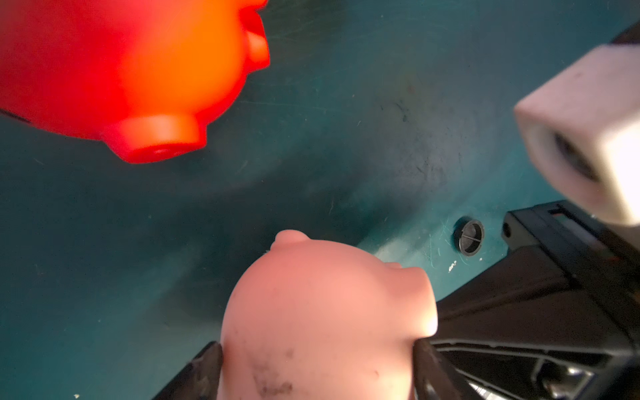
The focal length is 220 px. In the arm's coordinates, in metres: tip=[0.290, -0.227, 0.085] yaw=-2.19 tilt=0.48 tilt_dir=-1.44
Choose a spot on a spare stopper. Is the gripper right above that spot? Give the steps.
Spare stopper: at (468, 238)
Going straight down, the gripper lands at: (317, 333)
Offset right in the image ~ 0.183 m
Offset up in the image ~ 0.002 m
Image right, in the arm's axes = (cos(yaw), sin(yaw)) = (cos(-2.19), sin(-2.19)) = (-0.580, -0.814)
Image up, in the arm's axes = (-sin(yaw), cos(yaw)) = (0.814, -0.580)
Move = offset right * image right + offset up * image up = 0.183 * (-0.580, -0.814) + 0.002 * (0.814, -0.580) = (-0.105, -0.150) m
Goal = tip + move = (0.290, -0.227) + (-0.105, -0.150) = (0.185, -0.377) m
Length of the move = sqrt((-0.105)**2 + (-0.150)**2) = 0.183 m
Lined up (within 0.02 m)? 0.183 >= 0.02, so no
